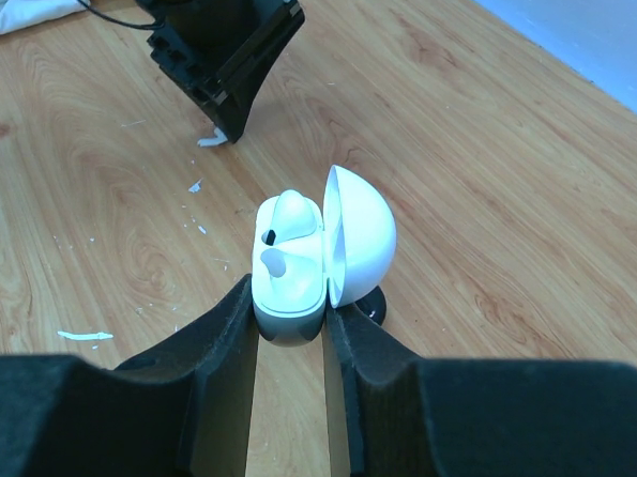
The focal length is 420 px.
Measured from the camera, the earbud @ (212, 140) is 365 mm away.
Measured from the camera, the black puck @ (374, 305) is 281 mm away.
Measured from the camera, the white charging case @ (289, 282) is 113 mm away.
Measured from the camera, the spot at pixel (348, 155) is 380 mm away.
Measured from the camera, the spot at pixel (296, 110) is 404 mm away.
